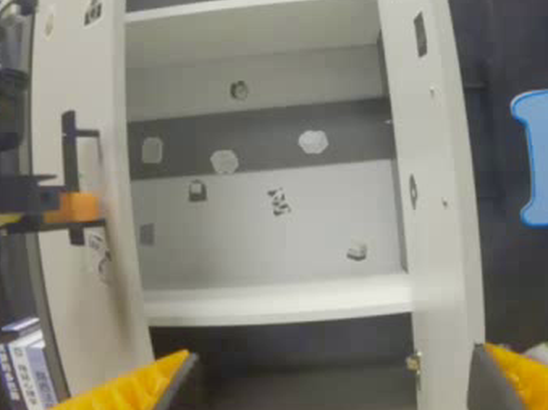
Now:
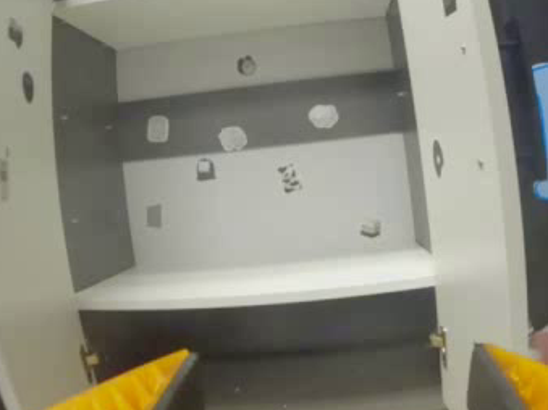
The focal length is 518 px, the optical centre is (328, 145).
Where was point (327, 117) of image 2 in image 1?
[316, 142]
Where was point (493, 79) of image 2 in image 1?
[457, 122]
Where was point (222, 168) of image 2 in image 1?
[213, 190]
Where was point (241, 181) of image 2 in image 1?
[232, 203]
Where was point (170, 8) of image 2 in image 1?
[164, 35]
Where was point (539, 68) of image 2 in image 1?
[527, 96]
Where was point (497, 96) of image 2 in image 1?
[460, 137]
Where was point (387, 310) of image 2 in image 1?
[367, 333]
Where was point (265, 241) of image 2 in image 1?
[253, 261]
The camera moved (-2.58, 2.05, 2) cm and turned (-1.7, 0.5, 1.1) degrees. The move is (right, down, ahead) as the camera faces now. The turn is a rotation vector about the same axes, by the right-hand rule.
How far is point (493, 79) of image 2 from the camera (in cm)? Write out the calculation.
Match in image 1: (457, 122)
Lens distortion: too large to triangulate
Depth ≈ 35.3 cm
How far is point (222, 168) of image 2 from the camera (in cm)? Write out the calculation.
Match in image 1: (213, 190)
Lens distortion: too large to triangulate
Depth ≈ 84.4 cm
